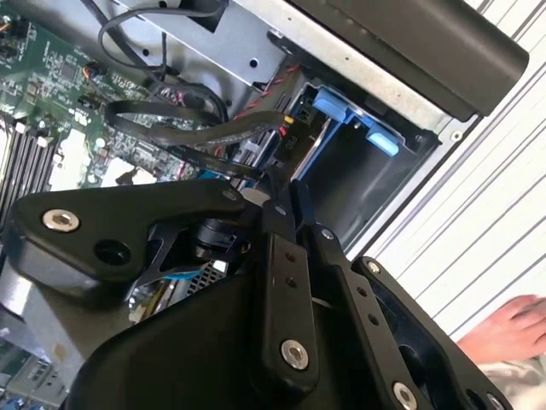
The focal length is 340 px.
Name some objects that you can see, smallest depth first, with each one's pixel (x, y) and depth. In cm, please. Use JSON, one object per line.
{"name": "black cable", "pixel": [154, 73], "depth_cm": 28.7}
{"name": "green motherboard", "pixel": [44, 85], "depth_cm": 29.6}

